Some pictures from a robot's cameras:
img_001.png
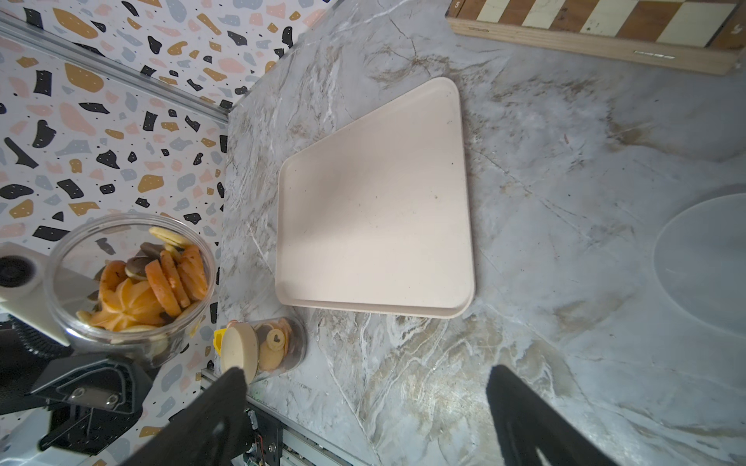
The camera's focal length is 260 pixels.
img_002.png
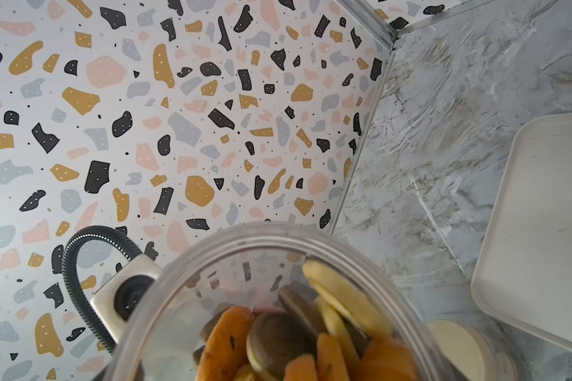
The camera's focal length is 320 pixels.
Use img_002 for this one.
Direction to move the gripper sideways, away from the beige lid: left.
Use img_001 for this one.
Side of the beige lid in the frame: left.
